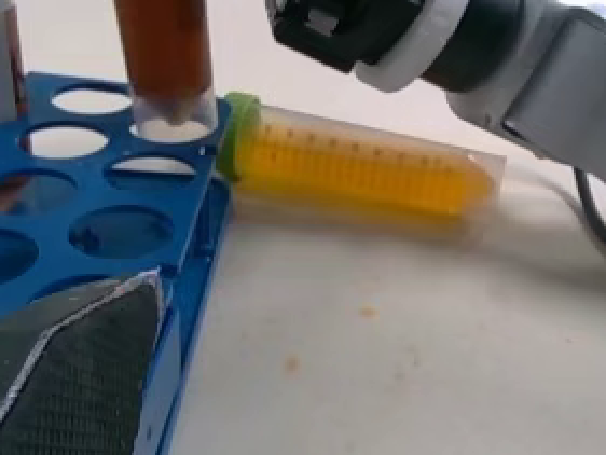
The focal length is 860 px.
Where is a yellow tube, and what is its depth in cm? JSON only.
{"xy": [281, 154], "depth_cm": 34.1}
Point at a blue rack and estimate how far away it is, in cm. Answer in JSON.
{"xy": [31, 225], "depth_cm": 23.1}
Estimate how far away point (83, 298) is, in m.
0.09
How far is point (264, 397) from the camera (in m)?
0.25
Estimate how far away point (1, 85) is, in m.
0.28
